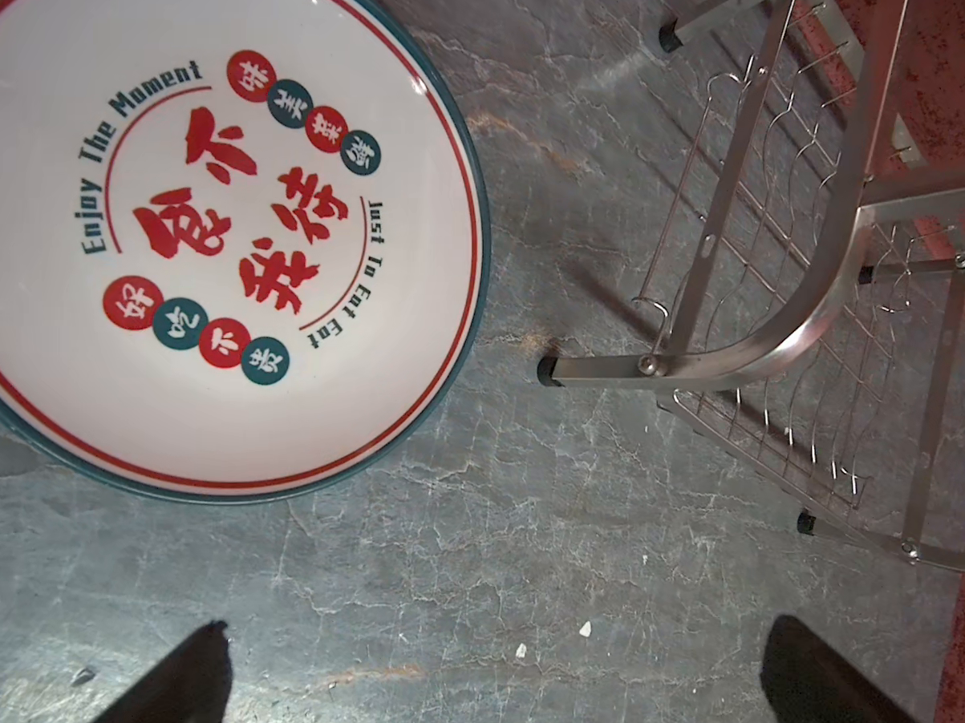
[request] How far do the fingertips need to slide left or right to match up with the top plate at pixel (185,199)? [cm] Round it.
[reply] left 12cm
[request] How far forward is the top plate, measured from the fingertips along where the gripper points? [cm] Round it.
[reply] 14cm
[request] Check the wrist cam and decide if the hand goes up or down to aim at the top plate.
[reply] up
